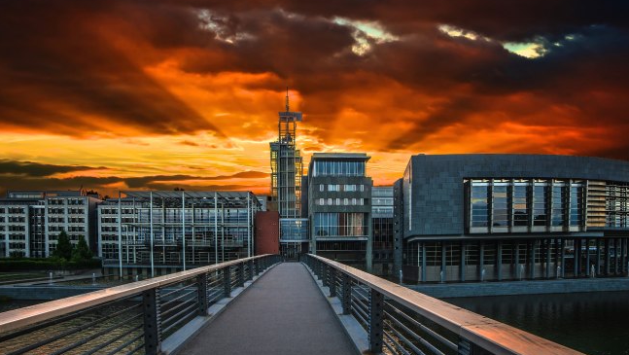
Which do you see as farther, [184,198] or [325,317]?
[184,198]

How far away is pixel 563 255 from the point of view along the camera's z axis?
74864 millimetres

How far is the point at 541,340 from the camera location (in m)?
3.33

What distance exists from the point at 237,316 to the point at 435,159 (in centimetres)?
5855

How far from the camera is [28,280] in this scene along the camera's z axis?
67281 mm

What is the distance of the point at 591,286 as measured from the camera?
62397mm

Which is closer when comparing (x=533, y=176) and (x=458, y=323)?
(x=458, y=323)

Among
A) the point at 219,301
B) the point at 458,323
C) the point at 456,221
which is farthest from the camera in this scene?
the point at 456,221

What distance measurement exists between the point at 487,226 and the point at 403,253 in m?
16.8

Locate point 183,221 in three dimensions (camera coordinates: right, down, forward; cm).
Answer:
(-1853, 618, 7345)

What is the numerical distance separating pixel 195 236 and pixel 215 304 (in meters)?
68.6

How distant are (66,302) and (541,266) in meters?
78.7

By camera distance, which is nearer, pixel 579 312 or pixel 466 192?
pixel 579 312

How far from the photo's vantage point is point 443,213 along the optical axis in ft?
216

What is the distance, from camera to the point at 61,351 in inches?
198

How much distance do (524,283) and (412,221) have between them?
48.5 ft

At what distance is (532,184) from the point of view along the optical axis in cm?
6731

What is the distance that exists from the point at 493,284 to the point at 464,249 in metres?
11.4

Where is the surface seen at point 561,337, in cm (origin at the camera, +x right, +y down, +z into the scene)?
(1767, 1148, 3735)

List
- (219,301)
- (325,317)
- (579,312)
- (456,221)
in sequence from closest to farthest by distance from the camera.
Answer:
(325,317), (219,301), (579,312), (456,221)

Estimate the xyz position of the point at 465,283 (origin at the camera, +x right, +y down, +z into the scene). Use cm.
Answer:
(1745, 1227, 6034)

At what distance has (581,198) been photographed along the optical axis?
70.2 m

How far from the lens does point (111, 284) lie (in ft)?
212
